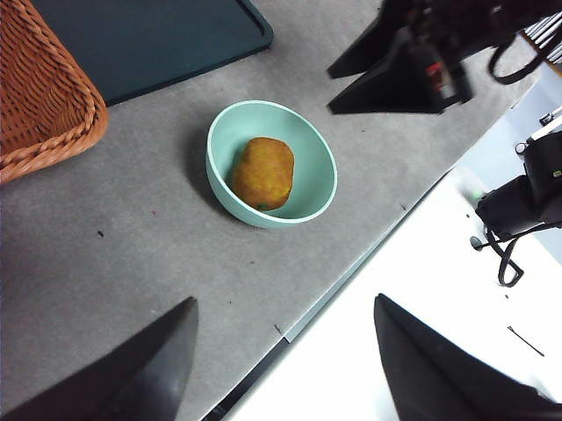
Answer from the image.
Q: how far is the small brown oval fruit off the gripper centerline, left or right?
A: 2.2 cm to the left
Q: How much should the claw move across and up or down to aim at the wicker basket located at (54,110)?
A: 17.2 cm to the left, then 3.8 cm up
Q: how far up or down should you move the gripper, in its own frame, to line up on the teal-green bowl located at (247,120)?
A: 2.0 cm up
Q: how much to nudge the hand left or right for the teal-green bowl
A: 3.9 cm to the left
